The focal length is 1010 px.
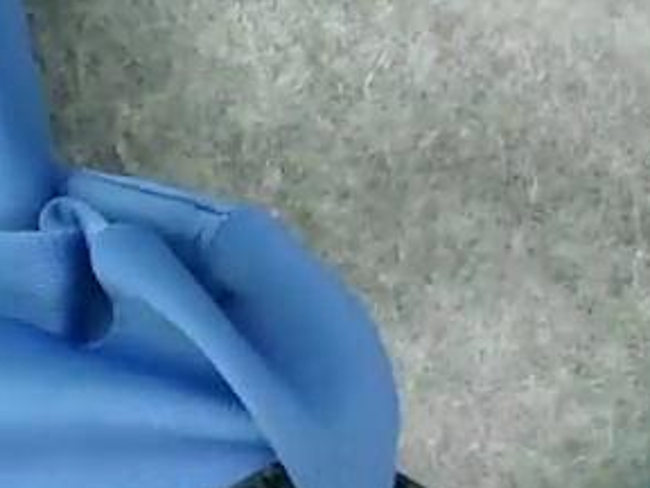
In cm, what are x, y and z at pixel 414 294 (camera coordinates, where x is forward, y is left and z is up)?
(27.7, -2.4, -1.4)

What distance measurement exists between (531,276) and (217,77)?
0.326 feet

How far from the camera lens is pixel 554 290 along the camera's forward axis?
0.28 m

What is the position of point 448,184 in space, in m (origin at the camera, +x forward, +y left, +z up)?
(0.276, -0.033, 0.016)

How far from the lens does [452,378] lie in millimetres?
279

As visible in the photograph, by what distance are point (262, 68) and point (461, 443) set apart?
0.12 metres

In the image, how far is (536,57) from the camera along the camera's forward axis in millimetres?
277

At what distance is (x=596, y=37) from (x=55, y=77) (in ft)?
0.47

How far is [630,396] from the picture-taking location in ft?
0.93

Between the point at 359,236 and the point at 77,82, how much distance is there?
8.1cm

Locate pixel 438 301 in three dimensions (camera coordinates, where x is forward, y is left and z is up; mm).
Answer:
(278, -31, -16)

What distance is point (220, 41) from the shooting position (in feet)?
0.88

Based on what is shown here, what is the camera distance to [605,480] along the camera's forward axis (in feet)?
0.93

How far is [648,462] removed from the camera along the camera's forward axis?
0.28m

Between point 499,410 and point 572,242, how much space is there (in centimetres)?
5.1

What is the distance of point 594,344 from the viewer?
0.28 meters

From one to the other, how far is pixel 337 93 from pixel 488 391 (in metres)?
0.09

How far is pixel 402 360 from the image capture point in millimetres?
277
